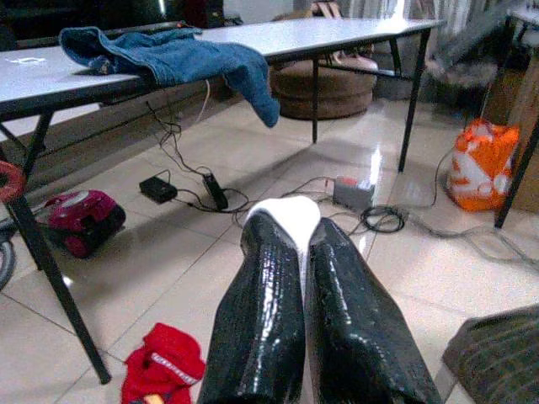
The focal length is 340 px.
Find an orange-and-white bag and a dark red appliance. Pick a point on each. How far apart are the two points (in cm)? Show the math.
Orange-and-white bag: at (474, 166), depth: about 120.1 cm
Dark red appliance: at (80, 220), depth: about 112.5 cm
Difference in the image plane: about 136.5 cm
Depth difference = 120.1 - 112.5 = 7.6 cm
Total distance = sqrt(difference in the image plane^2 + depth difference^2) = sqrt(136.5^2 + 7.6^2) = 136.7 cm
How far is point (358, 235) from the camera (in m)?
1.206
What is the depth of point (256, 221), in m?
0.086
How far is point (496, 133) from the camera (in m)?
1.222
